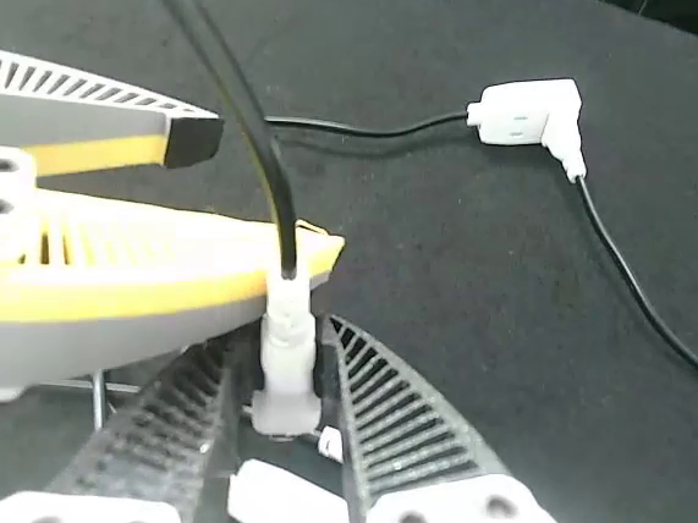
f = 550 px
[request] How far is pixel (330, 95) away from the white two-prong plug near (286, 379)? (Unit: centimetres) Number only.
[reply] 25.4
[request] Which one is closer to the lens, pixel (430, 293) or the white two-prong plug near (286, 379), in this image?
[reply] white two-prong plug near (286, 379)
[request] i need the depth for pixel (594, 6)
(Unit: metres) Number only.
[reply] 0.392
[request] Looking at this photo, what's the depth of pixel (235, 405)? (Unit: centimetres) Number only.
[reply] 10.4
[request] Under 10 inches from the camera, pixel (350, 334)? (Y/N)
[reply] Y.
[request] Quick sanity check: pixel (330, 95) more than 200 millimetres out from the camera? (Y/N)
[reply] Y.
